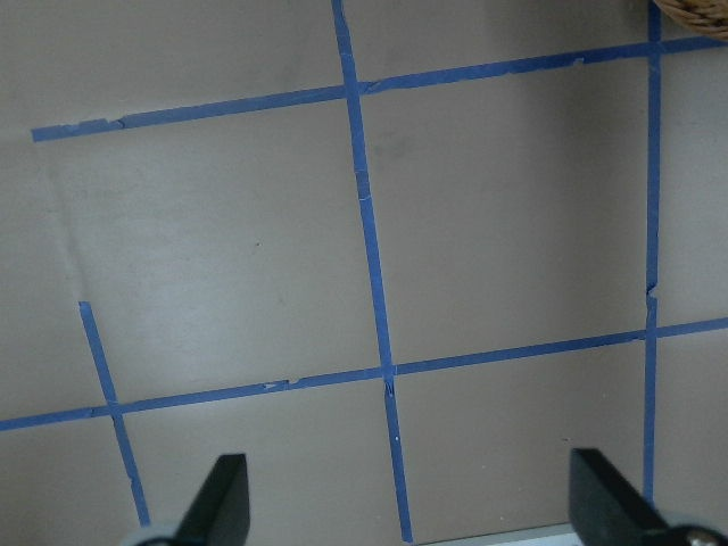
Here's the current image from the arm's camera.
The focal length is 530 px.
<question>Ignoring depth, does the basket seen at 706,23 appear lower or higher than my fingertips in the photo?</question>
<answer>higher</answer>
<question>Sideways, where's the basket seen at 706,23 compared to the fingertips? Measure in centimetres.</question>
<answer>right 20.5 centimetres</answer>
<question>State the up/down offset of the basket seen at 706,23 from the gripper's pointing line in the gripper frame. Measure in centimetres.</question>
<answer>up 19.7 centimetres</answer>
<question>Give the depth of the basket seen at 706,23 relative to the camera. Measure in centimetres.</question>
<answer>33.5 centimetres</answer>
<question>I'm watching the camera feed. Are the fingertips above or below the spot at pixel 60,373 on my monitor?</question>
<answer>below</answer>
